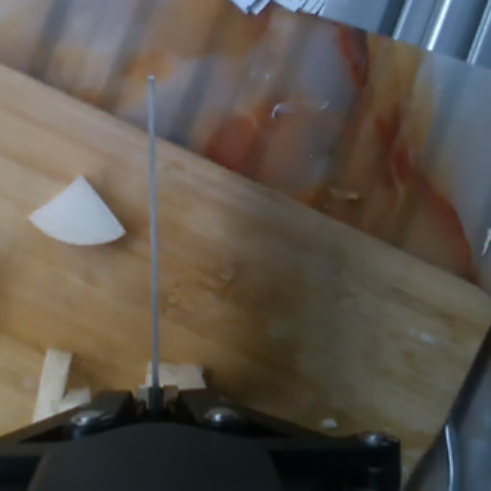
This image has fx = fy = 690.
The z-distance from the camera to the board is 32.6 cm.
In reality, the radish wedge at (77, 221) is 2.6 cm wide.
